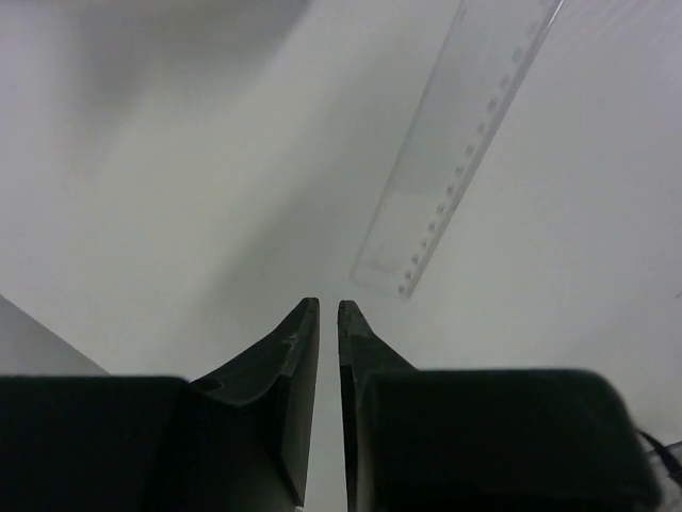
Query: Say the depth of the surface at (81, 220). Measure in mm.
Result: 248 millimetres
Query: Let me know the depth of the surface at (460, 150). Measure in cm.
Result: 17.7 centimetres
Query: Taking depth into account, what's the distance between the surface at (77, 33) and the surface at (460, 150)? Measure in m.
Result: 0.183 metres
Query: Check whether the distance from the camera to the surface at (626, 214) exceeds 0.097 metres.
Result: yep
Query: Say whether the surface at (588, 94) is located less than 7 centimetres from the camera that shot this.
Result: nope
